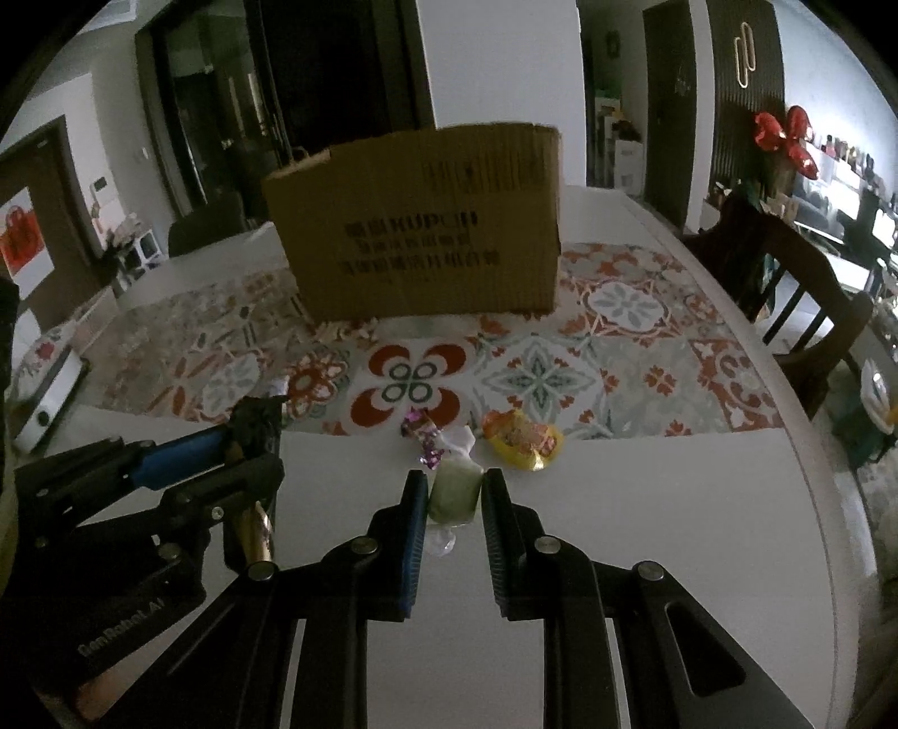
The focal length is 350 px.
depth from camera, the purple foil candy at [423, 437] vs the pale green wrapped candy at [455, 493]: farther
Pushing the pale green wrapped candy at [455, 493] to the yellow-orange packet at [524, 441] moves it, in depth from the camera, farther
